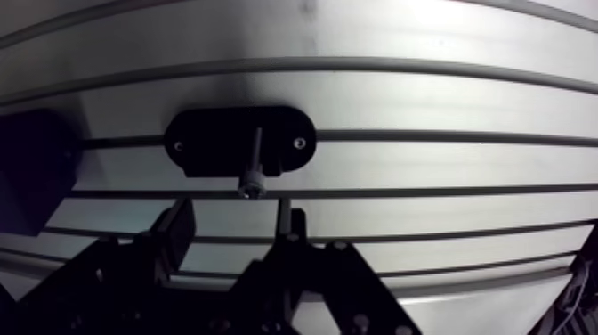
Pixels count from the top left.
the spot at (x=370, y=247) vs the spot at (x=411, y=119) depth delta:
7.1 centimetres
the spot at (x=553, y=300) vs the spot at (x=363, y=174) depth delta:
8.6 centimetres
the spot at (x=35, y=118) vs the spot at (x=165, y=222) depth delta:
6.1 centimetres
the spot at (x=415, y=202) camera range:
26.0 centimetres
